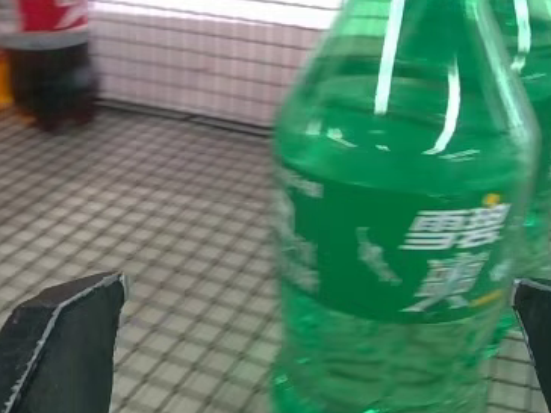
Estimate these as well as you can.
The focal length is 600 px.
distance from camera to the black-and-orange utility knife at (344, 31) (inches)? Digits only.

black-and-orange utility knife not found

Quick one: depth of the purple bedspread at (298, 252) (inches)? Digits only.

no purple bedspread in this image

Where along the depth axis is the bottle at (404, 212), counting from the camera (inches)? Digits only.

4.8

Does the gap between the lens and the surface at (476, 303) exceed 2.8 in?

yep

